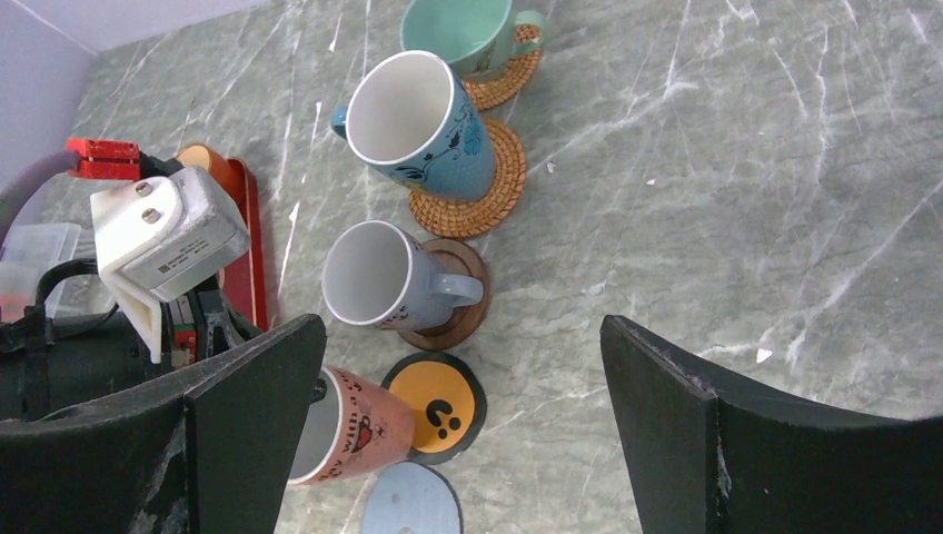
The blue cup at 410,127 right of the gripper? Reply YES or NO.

NO.

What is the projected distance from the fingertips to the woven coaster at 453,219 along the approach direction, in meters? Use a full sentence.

Only counting the approach direction, the woven coaster at 453,219 is forward of the fingertip plane by 0.200 meters.

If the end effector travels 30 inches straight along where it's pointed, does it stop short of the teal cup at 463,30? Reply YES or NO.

NO.

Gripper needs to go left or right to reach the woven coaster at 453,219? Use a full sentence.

Compared with the jaws, the woven coaster at 453,219 is off to the left.

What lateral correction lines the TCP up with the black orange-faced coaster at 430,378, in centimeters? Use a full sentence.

The arm's lateral step to align the jaws with the black orange-faced coaster at 430,378 is 3.2 centimeters to the left.

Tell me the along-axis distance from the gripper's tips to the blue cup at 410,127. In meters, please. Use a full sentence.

Depth-wise, along the approach, the blue cup at 410,127 lies in front of the fingers by 0.223 meters.

